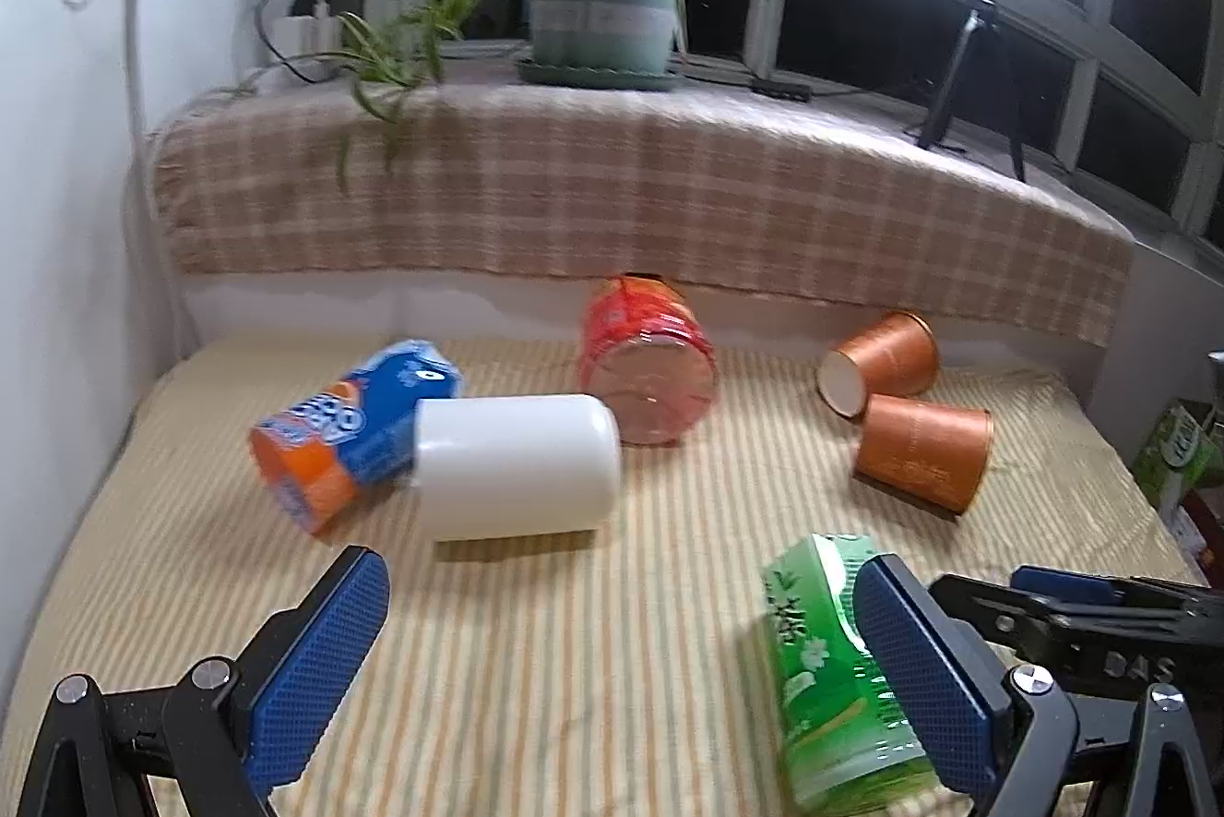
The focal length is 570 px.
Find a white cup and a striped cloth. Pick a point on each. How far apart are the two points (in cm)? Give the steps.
White cup: pixel (513, 463), depth: about 26.0 cm
Striped cloth: pixel (549, 750), depth: about 20.4 cm
Gap in the image plane: about 11.9 cm
Depth gap = 26.0 - 20.4 = 5.6 cm
Straight-line distance = sqrt(gap in the image plane^2 + depth gap^2) = sqrt(11.9^2 + 5.6^2) = 13.2 cm
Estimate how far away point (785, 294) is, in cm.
43.5
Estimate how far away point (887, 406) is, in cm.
33.6
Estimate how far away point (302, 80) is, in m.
0.455
